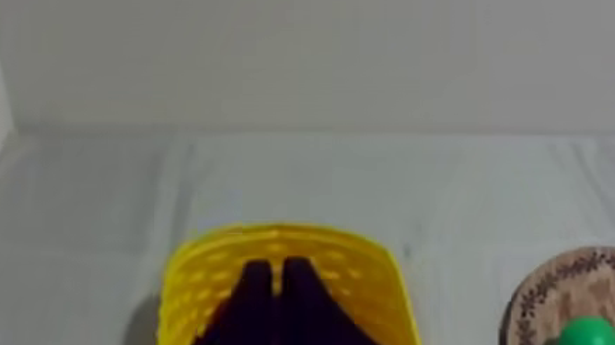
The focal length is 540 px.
Input: When you look at this photo, can you tell me which of the two, the basket at (x=215, y=282) or pixel (x=350, y=145), is positioned farther away from the camera that took it? Answer in JSON.
Output: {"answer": "pixel (x=350, y=145)"}
Input: Along the viewing direction, how far away is pixel (x=611, y=139)? I need it in cm. Answer in JSON.
Output: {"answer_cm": 80.4}
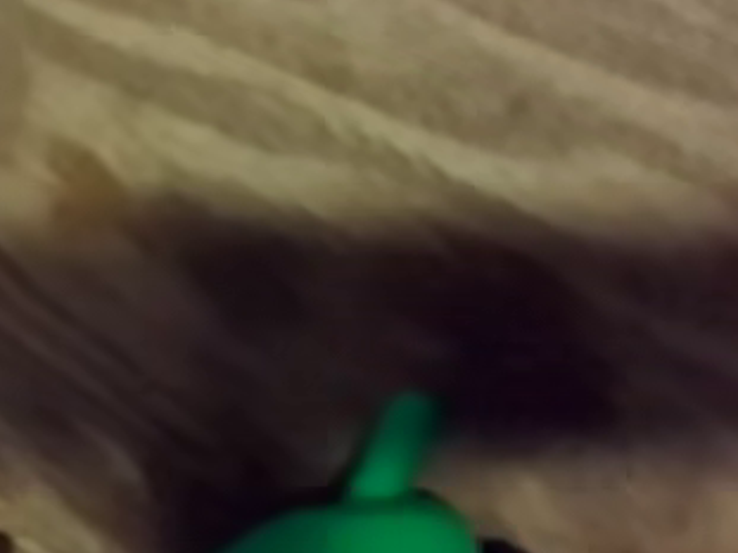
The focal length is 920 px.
Input: Along the viewing direction, how far away is pixel (x=449, y=91)? I need it in cm. Answer in JSON.
Output: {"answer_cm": 13.6}
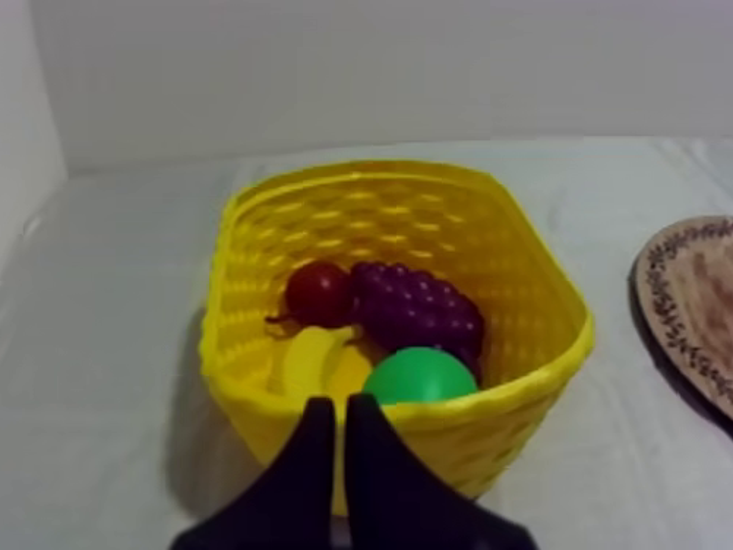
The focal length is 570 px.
Input: Along the viewing direction, how far away is the pear at (x=419, y=379)? I need it in cm. Answer in JSON.
Output: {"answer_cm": 29.8}
